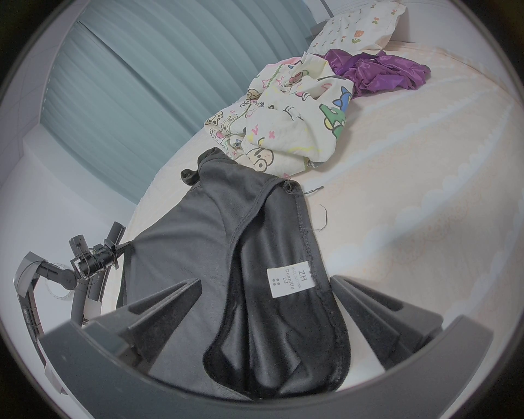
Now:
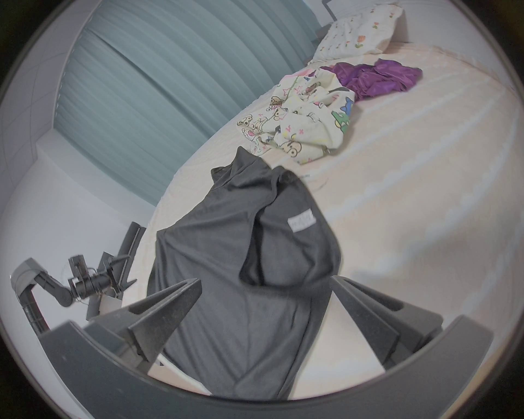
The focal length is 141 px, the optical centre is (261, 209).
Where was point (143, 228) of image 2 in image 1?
[124, 229]
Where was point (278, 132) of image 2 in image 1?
[245, 134]
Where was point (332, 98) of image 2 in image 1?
[322, 89]
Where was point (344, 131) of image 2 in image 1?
[337, 135]
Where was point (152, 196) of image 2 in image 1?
[136, 196]
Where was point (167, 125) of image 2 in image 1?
[151, 122]
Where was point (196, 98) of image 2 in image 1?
[182, 95]
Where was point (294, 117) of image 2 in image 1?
[265, 113]
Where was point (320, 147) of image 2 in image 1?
[300, 158]
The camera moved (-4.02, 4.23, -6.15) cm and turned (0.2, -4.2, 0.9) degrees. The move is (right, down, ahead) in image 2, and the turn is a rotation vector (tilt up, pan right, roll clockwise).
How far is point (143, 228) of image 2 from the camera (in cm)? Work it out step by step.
Same point in image 1: (124, 229)
Lens distortion: too large to triangulate
Estimated depth ≈ 190.4 cm
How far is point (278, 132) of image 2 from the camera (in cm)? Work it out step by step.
Same point in image 1: (245, 134)
Lens distortion: too large to triangulate
Estimated depth ≈ 24.7 cm
